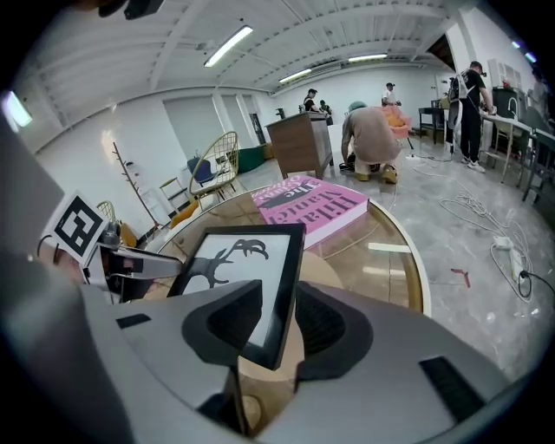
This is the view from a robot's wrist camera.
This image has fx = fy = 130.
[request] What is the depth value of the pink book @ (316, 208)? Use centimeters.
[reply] 20.8 centimeters, roughly.
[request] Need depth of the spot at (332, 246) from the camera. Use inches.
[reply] About 7.0 inches from the camera.
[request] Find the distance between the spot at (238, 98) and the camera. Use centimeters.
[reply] It's 345.4 centimeters away.
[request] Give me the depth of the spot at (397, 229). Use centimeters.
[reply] Estimated at 15.7 centimeters.
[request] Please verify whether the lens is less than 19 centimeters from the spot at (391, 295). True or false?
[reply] True.
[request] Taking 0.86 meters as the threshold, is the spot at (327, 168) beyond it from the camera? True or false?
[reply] True.
